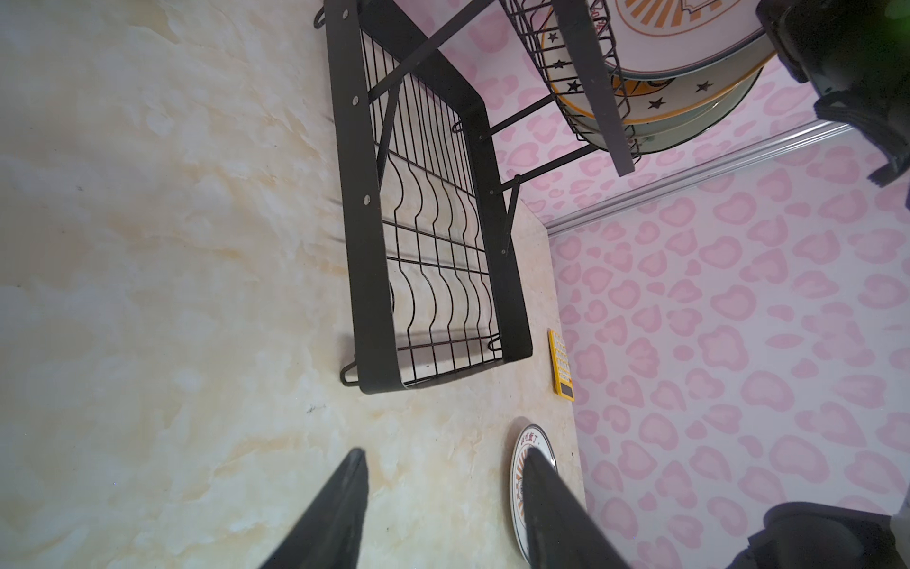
Teleop check — nudging the hand 530 millimetres forward, would it still be short of the dish rack at (x=437, y=299)? True or false?

False

